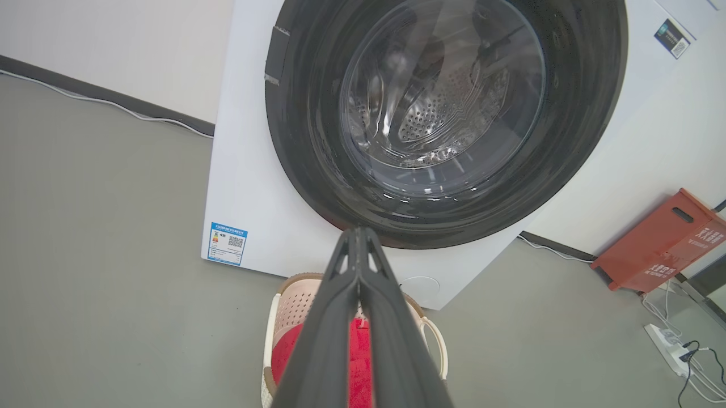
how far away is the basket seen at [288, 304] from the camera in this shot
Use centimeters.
Around 47.9 cm.
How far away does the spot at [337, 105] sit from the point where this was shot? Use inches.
Around 15.4 in.
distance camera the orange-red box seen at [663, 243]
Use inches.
Around 42.4 in.
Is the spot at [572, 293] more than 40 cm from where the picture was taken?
Yes.
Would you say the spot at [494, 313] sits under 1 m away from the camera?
Yes.
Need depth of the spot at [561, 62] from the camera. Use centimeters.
Around 34.9 cm.
